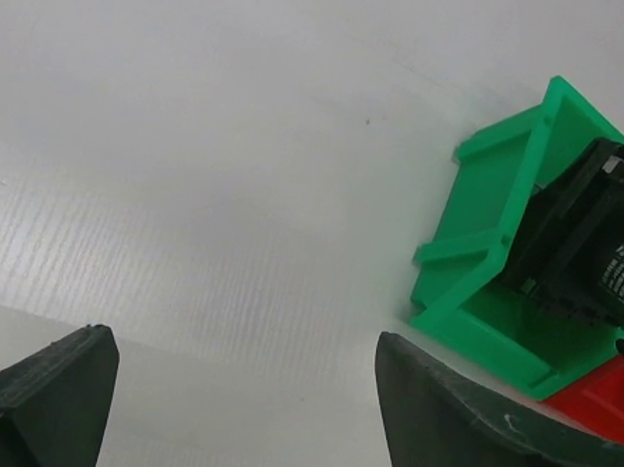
Q1. camera to the green bin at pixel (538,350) distance pls
Use inches. Answer in JSON.
A1. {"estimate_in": 15.0}

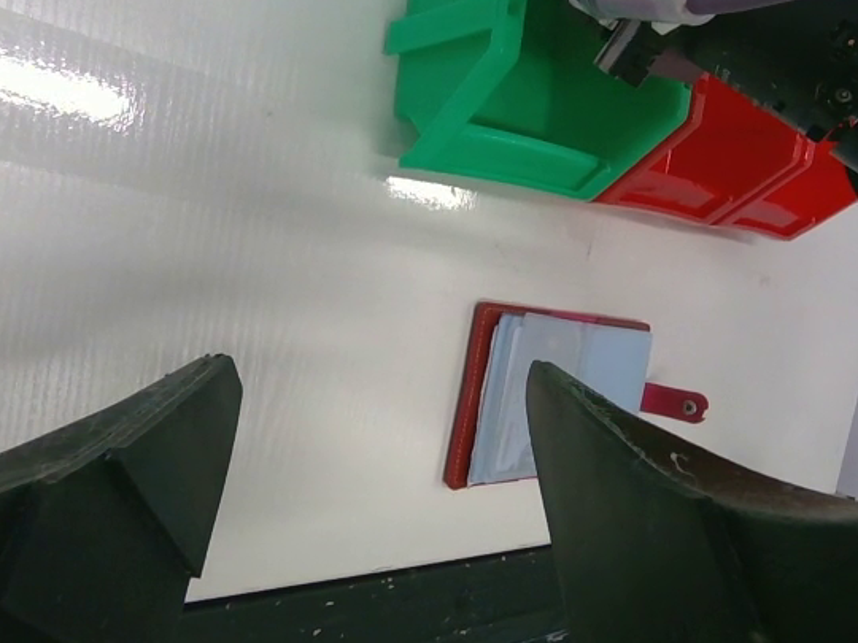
Q2. camera to the green bin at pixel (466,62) distance pls
Use inches. Answer in JSON.
A2. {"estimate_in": 9.0}

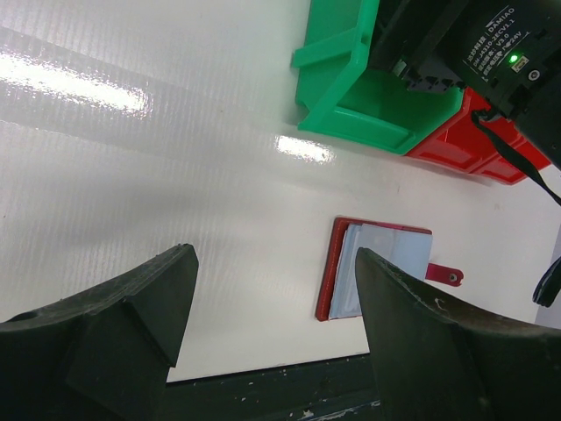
Q3. camera to the green bin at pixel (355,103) distance pls
Use inches. Answer in JSON.
A3. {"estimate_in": 12.4}

